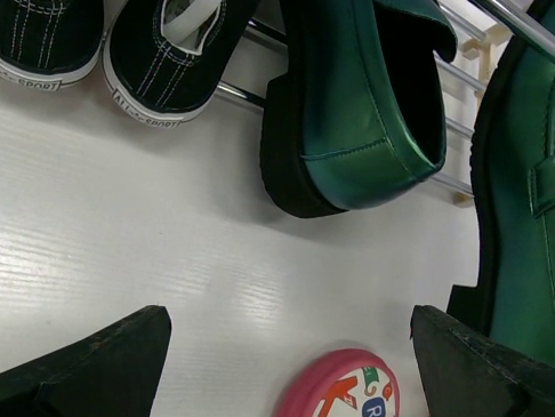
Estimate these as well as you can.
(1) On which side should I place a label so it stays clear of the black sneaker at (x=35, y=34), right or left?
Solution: right
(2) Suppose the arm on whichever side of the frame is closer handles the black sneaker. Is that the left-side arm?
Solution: yes
